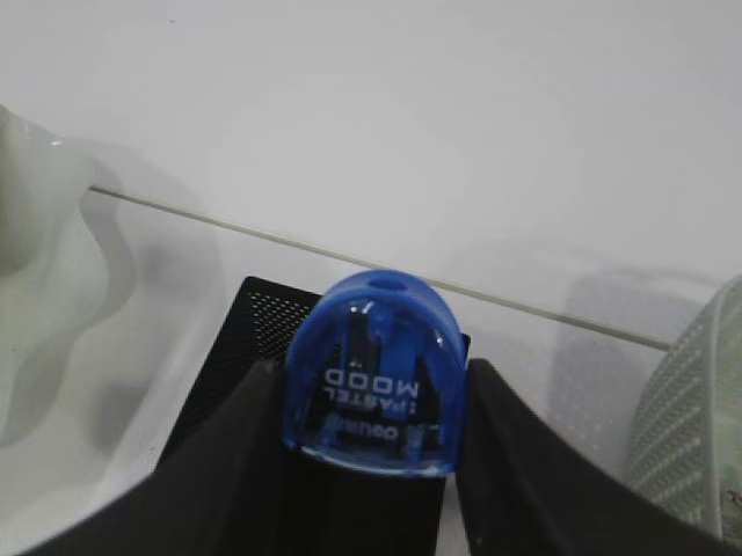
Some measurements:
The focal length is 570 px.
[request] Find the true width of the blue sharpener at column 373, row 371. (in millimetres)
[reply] About 35 mm.
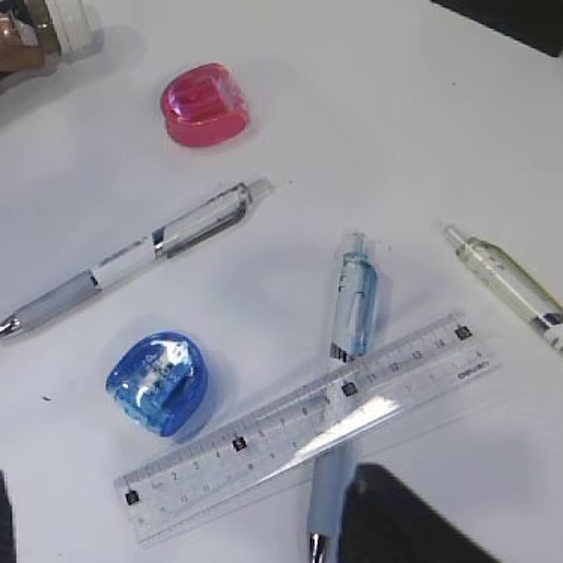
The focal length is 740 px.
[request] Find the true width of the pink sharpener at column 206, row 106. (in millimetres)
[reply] About 40 mm.
